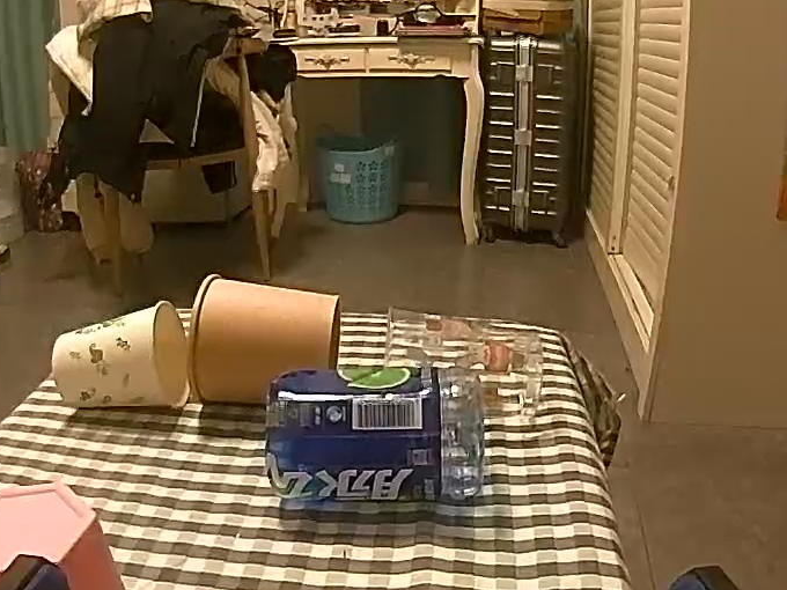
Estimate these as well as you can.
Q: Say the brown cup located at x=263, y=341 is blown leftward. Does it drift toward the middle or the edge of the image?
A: the edge
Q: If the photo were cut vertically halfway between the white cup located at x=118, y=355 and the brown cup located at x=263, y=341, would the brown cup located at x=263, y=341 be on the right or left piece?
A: right
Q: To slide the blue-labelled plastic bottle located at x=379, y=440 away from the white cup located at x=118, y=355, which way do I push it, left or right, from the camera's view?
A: right
